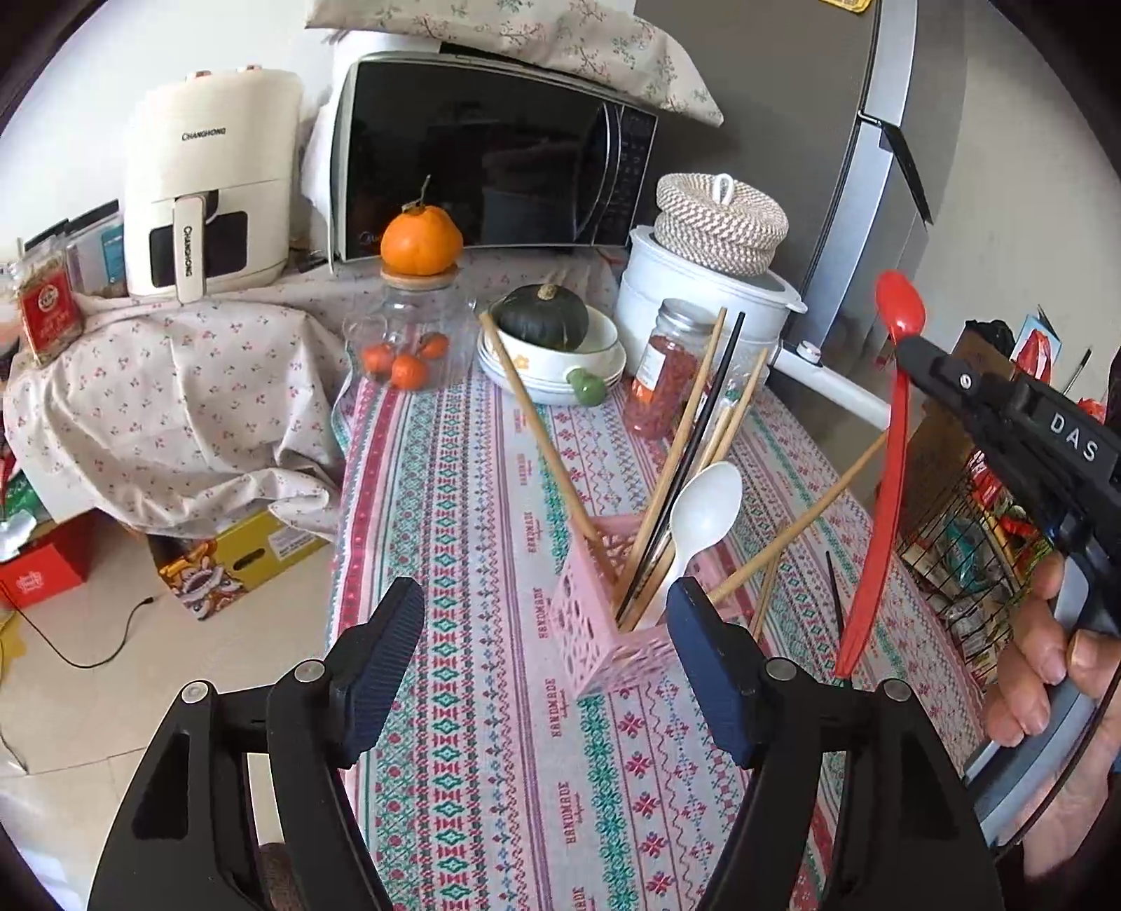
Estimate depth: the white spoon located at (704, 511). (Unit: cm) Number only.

22.6

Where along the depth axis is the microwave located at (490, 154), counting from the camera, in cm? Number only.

42.3

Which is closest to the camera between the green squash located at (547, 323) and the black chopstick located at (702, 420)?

black chopstick

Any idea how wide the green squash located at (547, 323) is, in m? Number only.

0.103

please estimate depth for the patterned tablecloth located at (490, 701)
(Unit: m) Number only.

0.244

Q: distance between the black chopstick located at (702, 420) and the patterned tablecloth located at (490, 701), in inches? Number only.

8.4

